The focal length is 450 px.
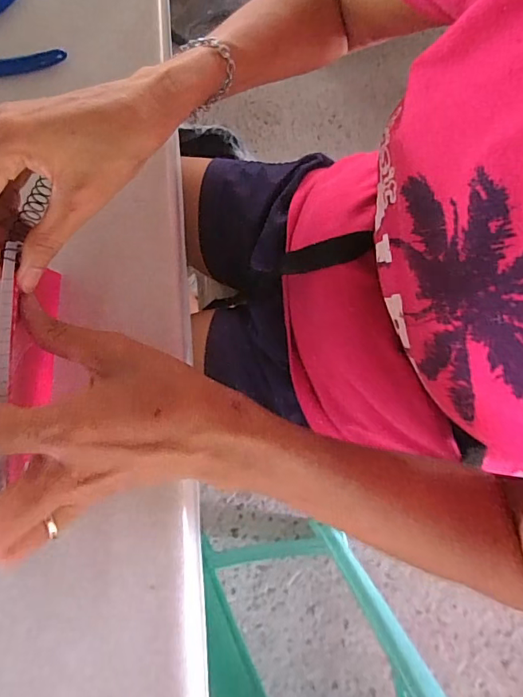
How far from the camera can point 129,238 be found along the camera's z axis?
300 mm

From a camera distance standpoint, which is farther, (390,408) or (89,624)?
(390,408)

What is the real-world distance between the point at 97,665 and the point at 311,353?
0.863ft

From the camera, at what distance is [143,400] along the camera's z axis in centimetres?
23.7

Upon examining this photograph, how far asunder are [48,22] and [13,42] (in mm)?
35

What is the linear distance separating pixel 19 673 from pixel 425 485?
0.247 meters

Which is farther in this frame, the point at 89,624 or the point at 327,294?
the point at 327,294

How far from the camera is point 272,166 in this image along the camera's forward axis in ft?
1.705

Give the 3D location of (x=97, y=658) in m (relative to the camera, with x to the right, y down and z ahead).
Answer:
(-0.096, 0.154, 0.295)

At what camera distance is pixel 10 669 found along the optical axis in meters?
0.286

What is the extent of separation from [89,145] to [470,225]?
0.646ft

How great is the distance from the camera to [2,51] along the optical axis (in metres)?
0.273

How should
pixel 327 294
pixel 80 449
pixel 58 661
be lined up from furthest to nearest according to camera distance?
pixel 327 294 > pixel 58 661 > pixel 80 449

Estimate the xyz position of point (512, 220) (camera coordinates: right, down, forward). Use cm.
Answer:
(11.5, -6.8, 23.2)

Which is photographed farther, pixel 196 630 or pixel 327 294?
pixel 327 294

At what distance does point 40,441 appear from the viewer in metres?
0.203

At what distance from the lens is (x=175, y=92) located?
21.2cm

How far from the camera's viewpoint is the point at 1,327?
0.272 meters

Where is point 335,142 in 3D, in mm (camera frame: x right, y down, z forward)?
(204, -590, 1204)

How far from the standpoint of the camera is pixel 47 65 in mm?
284

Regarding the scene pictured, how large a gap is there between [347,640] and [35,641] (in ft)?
3.110

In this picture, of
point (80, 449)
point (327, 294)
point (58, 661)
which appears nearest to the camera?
point (80, 449)

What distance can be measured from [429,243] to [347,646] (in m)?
1.036
